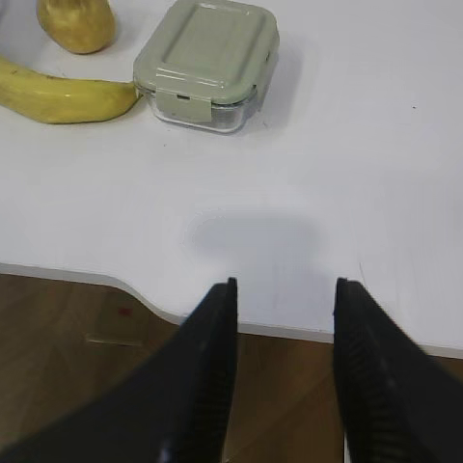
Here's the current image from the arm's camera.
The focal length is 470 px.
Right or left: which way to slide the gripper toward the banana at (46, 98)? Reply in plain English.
Aligning the TCP with the banana at (46, 98) requires a shift to the left.

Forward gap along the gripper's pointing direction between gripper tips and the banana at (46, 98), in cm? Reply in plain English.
Along where the gripper points, the separation between its tips and the banana at (46, 98) is 30.3 cm.

